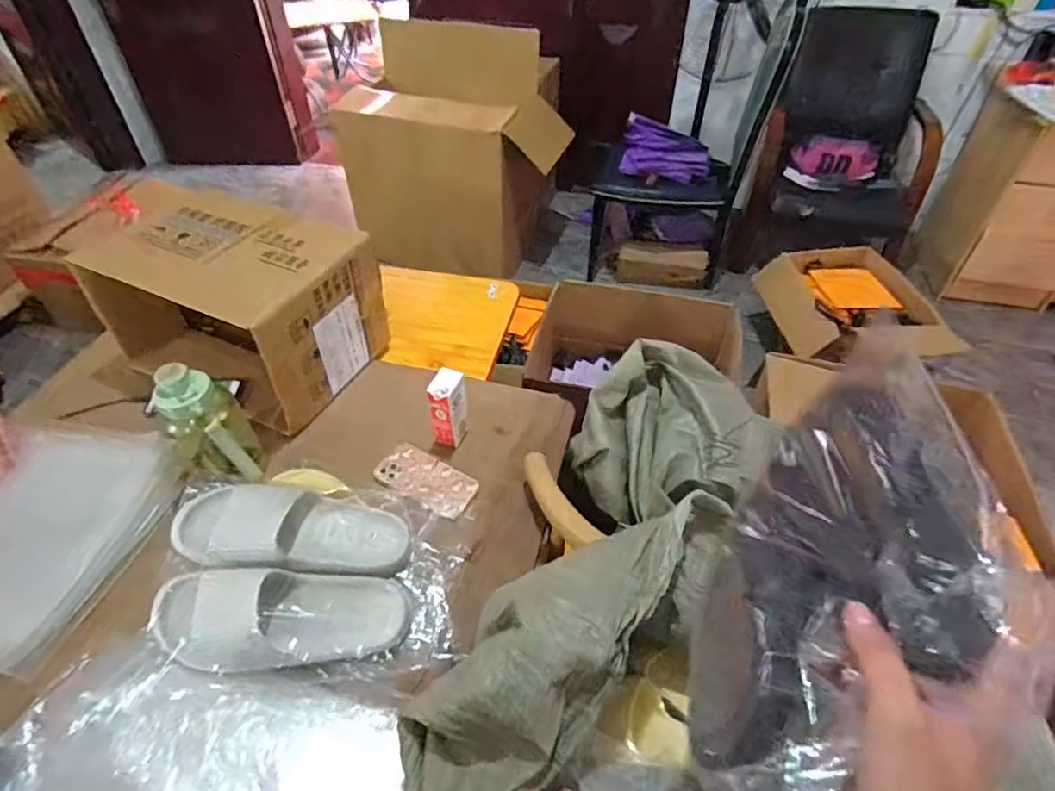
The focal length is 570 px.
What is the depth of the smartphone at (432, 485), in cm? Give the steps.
Edge pixels: (384, 457), (469, 505)
Actual size across the view ≈ 15.3 cm
Apparent size = √((469 − 384)² + (505 − 457)²) = 98 px
Depth = focal length × actual size / apparent size = 570 × 15.3 / 98 = 89.0 cm
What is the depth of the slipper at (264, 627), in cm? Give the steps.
Edge pixels: (148, 621), (409, 621)
Actual size across the view ≈ 31.2 cm
Apparent size = 409 − 148 = 261 px
Depth = focal length × actual size / apparent size = 570 × 31.2 / 261 = 68.1 cm
